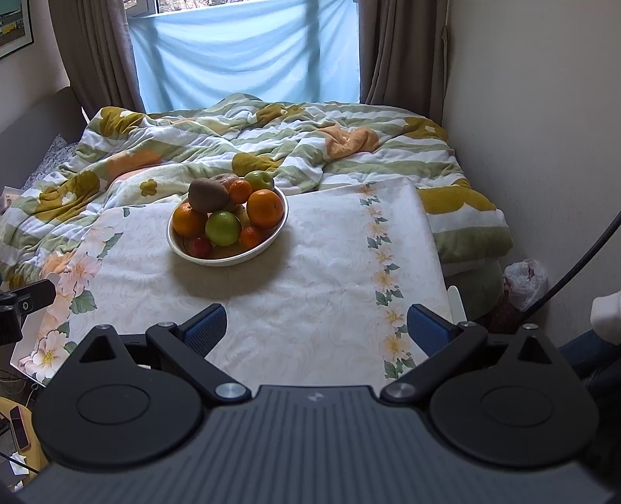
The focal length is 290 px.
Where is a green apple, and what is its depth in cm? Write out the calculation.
Location: (223, 228)
Endpoints: (205, 223), (240, 233)
Span in pixels = sqrt((240 - 205)^2 + (233 - 223)^2) = 36 px
Real span ≈ 5.2 cm
Depth = focal length * real span / span in pixels = 290 * 5.2 / 36 = 41.9 cm
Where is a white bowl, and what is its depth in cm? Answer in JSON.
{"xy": [175, 242], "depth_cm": 40.2}
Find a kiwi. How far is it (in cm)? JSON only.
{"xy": [208, 196], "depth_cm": 39.5}
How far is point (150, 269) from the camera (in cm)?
40.0
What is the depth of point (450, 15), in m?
0.931
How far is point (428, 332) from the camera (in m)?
0.108
